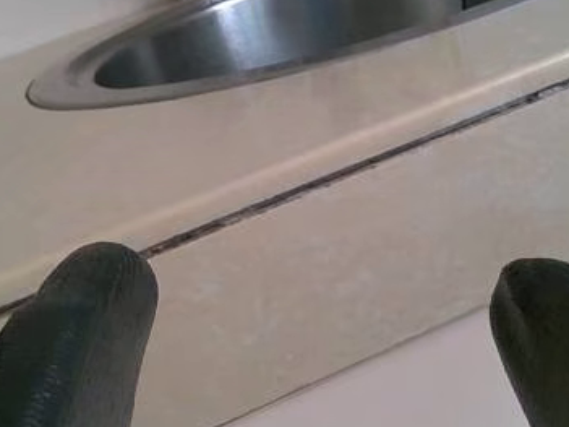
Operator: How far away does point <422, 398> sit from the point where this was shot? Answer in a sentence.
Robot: Point <422, 398> has a depth from the camera of 262 mm.
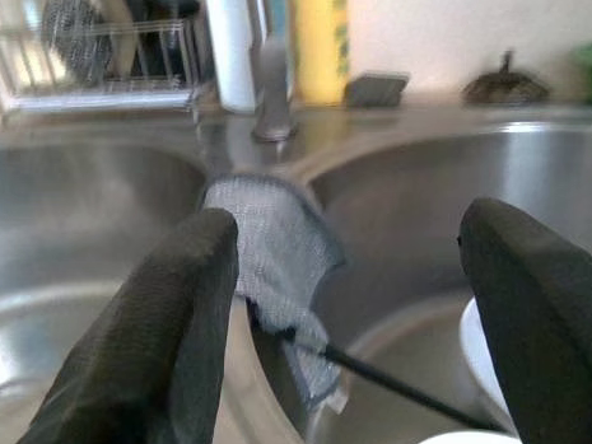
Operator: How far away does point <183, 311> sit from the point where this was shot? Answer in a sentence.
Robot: Point <183, 311> has a depth from the camera of 65 mm.
